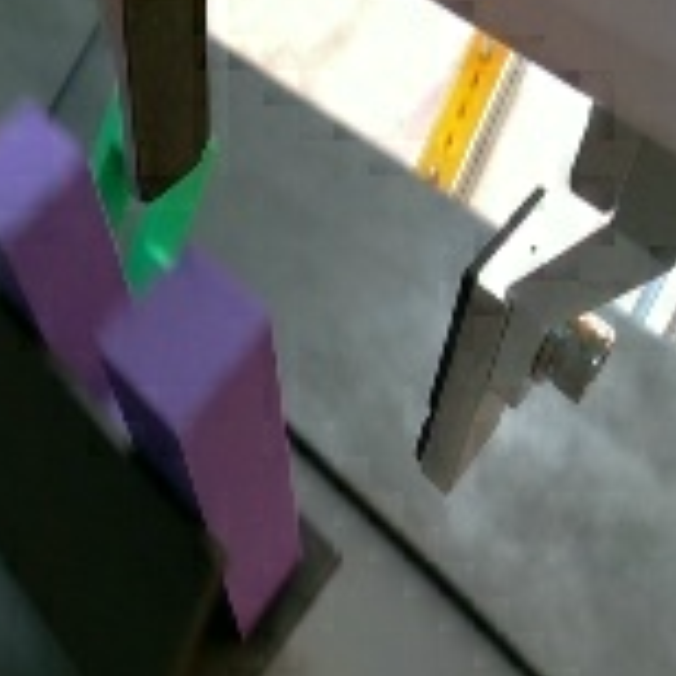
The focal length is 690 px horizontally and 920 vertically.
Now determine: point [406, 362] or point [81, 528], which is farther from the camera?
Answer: point [406, 362]
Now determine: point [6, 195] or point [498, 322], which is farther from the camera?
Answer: point [6, 195]
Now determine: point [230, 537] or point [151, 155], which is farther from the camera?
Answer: point [230, 537]
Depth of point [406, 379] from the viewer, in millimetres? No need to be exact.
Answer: 437 mm
